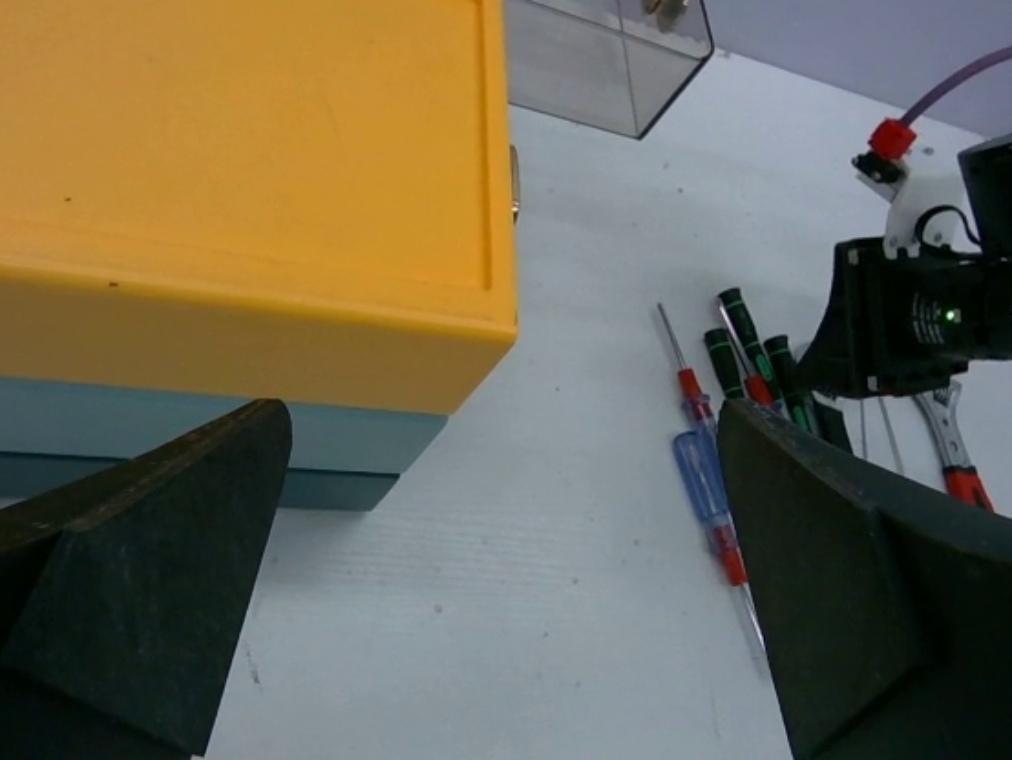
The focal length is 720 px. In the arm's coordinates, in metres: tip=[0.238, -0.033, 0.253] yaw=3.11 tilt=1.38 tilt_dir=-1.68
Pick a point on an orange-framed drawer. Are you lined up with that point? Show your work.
Orange-framed drawer: pixel (225, 106)
Where the gripper would land, going straight down: (328, 591)
Offset right in the image: about -0.072 m
Offset up in the image: about 0.101 m
Image right, in the arm's axes = (cos(yaw), sin(yaw)) = (cos(3.11), sin(3.11)) = (-1.000, 0.032)
Image up, in the arm's axes = (-sin(yaw), cos(yaw)) = (-0.032, -1.000)
Move = offset right * image right + offset up * image up = -0.072 * (-1.000, 0.032) + 0.101 * (-0.032, -1.000) = (0.069, -0.103) m
Target = tip + move = (0.238, -0.033) + (0.069, -0.103) = (0.307, -0.136) m
Length of the move = sqrt(0.069^2 + (-0.103)^2) = 0.124 m
Lined up (within 0.02 m)? 0.124 >= 0.02, so no
